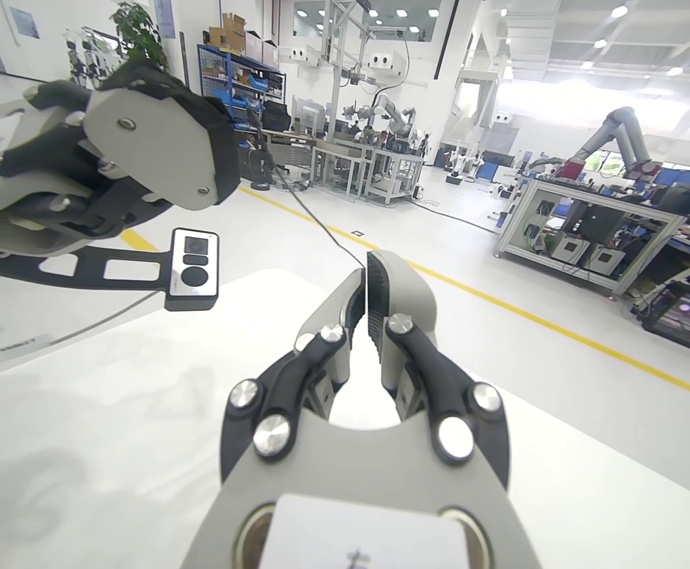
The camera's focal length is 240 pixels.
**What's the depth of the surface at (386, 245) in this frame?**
2.53 meters

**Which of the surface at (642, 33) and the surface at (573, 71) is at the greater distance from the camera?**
the surface at (573, 71)

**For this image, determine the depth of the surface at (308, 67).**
5.04 meters

